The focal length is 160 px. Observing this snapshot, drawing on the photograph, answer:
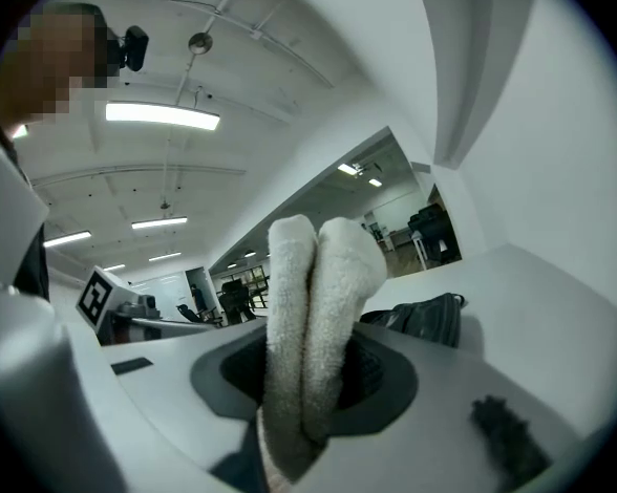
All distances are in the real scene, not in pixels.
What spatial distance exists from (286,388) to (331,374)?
2.7cm

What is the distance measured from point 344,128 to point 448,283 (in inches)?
80.36

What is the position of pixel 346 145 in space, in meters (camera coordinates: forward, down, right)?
(1.756, -1.274, 0.482)

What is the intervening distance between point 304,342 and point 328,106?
2.622 meters

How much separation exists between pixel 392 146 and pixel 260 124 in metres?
2.901

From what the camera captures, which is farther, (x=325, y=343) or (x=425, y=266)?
(x=425, y=266)

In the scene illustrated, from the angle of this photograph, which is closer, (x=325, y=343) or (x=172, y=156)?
(x=325, y=343)

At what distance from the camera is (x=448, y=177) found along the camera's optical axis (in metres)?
1.093

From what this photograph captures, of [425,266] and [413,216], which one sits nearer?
[425,266]

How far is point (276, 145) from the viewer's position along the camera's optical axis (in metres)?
2.515

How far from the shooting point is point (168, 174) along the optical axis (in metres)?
2.425

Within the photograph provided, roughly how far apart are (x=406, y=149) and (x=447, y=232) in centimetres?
126.4

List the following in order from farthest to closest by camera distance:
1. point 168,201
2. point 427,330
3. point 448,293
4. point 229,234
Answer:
point 229,234 → point 168,201 → point 448,293 → point 427,330

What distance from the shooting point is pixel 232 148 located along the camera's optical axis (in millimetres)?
2510

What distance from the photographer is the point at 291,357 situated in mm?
73

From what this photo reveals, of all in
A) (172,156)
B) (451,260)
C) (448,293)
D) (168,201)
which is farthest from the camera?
(168,201)

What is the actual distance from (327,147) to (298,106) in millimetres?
1013

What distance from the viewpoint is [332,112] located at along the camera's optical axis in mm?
1755

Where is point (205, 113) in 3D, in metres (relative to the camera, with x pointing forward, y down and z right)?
(1.185, -1.390, -1.090)

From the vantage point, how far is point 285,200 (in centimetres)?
265.5

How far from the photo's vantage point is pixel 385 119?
54.42 inches

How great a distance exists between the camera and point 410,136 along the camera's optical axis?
1.223 m

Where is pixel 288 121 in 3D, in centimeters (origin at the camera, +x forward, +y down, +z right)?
(213.4, -201.7, -33.2)
